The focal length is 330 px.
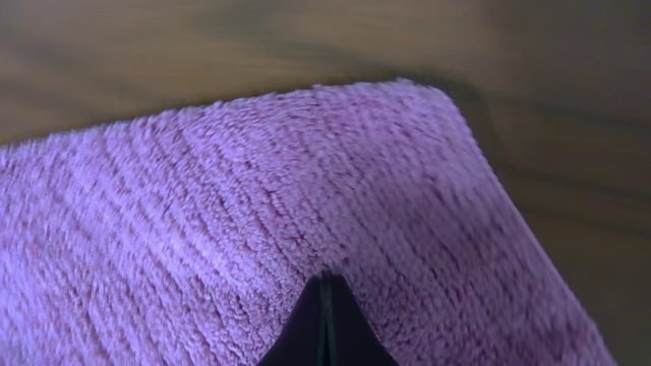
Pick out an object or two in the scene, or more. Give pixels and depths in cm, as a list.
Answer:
- purple cloth (255, 224): 10.1 cm

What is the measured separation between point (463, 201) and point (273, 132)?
6.0 cm

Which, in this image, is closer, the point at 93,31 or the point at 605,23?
the point at 605,23

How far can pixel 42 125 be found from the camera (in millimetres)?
112

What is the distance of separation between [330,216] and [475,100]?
5.4 cm

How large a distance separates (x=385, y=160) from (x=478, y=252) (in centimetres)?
3.8

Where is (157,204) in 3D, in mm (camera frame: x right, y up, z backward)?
(-53, -7, -105)

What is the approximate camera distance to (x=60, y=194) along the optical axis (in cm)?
10.9

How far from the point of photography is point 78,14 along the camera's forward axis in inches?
4.49

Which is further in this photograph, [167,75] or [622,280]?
[167,75]

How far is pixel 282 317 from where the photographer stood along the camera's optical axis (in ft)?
0.321

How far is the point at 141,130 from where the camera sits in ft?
0.353

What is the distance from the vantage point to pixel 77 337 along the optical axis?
105 mm

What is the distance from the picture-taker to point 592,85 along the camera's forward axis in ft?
0.302

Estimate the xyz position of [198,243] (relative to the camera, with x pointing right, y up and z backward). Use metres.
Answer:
(-0.038, -0.019, -0.102)

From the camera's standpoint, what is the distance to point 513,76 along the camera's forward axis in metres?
0.095

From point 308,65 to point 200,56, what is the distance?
0.036 meters
